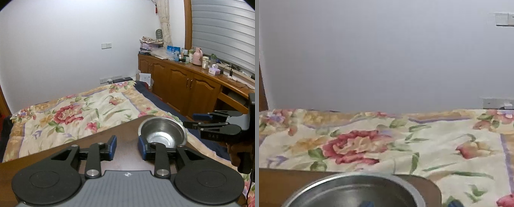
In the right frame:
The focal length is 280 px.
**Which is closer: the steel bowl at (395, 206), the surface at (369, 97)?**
steel bowl at (395, 206)

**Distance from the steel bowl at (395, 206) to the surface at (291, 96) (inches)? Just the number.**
87.4

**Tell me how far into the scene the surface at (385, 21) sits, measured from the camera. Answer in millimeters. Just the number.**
1920

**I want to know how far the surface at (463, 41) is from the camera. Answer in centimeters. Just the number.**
182.3

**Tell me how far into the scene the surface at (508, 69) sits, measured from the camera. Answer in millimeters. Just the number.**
1796

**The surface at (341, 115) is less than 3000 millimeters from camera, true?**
yes

